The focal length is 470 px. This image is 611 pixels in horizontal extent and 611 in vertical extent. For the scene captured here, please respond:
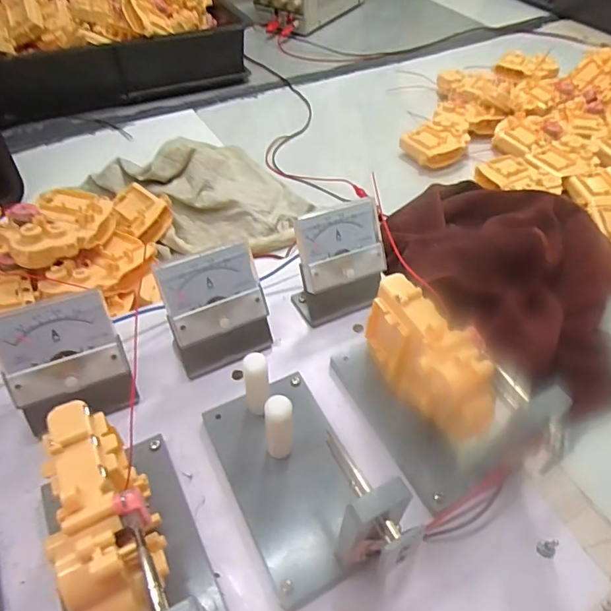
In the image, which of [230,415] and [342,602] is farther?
[230,415]

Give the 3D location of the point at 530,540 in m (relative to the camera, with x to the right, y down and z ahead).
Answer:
(0.125, 0.130, 0.260)

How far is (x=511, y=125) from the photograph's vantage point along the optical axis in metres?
0.659

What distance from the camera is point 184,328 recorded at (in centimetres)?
29.7

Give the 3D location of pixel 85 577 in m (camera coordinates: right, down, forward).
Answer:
(-0.080, 0.099, 0.171)

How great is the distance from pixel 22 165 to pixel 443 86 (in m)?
0.632

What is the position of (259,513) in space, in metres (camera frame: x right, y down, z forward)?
(-0.025, 0.115, 0.259)

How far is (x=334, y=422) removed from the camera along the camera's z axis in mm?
301

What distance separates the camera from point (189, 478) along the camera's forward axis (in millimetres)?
275

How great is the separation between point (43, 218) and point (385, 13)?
3.915 ft

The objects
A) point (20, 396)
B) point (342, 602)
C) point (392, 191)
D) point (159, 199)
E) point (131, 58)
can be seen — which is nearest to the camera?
point (342, 602)

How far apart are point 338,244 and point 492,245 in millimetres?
139

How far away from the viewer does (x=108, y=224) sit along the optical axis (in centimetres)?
43.7

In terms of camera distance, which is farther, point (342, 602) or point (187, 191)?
point (187, 191)

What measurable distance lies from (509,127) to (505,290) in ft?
1.271

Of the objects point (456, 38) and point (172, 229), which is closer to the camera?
point (172, 229)

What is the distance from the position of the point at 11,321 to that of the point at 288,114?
584 mm

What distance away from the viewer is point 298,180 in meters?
0.604

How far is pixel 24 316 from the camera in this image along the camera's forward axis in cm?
25.9

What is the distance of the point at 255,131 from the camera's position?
70.4 cm

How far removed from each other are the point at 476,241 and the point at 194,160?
0.325 metres

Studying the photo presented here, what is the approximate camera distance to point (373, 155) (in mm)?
652

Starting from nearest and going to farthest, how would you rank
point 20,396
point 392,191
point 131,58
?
point 20,396 < point 392,191 < point 131,58
